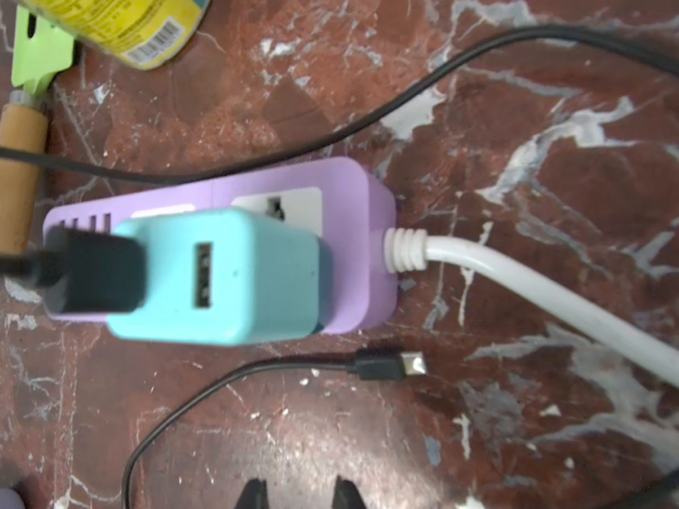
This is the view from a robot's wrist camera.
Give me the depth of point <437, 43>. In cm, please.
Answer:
~13.8 centimetres
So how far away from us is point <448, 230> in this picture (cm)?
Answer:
~13.2 centimetres
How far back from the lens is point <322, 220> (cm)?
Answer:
~11.5 centimetres
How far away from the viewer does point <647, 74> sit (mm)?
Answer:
~117 millimetres
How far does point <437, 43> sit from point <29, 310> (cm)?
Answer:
~25.8 centimetres
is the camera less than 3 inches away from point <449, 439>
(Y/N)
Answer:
N
